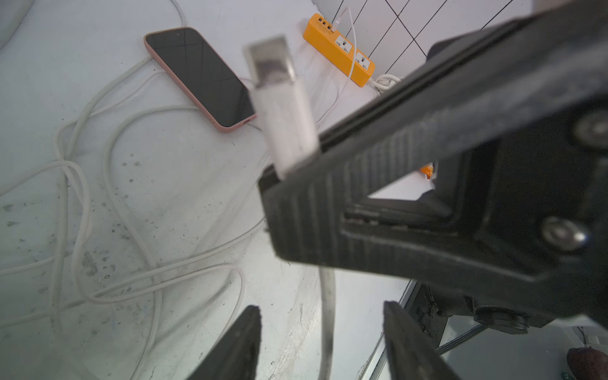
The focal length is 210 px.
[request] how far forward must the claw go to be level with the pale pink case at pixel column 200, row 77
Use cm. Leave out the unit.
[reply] 24.4
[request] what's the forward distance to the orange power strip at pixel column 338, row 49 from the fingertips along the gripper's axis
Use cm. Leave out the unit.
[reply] 42.4
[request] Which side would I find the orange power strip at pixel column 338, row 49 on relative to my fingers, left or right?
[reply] right
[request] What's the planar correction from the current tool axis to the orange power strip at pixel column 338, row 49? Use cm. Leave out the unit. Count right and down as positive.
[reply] (4.7, -13.1)
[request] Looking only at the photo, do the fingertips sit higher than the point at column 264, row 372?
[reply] yes
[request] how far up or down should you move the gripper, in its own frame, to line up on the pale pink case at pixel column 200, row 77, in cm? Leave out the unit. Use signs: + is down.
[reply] -8.7
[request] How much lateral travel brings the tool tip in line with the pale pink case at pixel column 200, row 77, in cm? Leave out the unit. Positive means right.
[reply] -14.7
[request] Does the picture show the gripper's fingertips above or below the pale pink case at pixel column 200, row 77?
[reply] below
